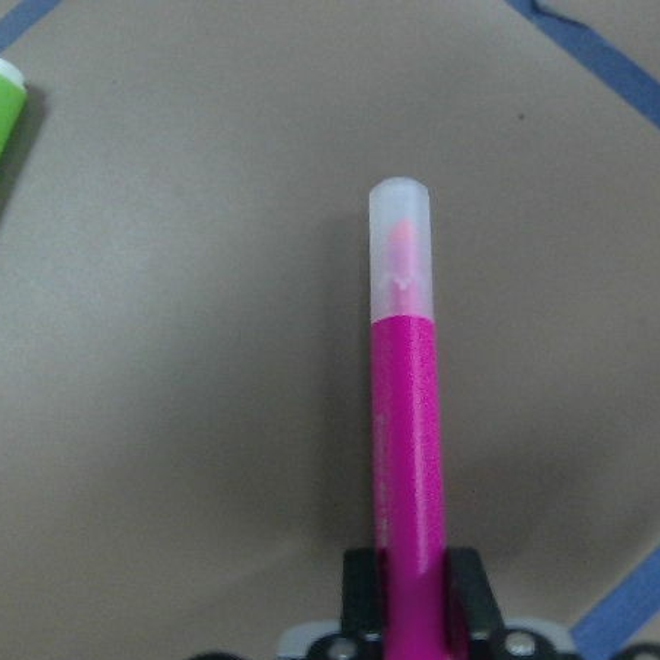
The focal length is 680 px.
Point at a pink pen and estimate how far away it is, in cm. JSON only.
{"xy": [405, 390], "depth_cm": 15.7}
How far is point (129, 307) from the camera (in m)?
0.19
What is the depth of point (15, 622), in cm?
17.2
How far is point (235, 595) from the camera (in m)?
0.17
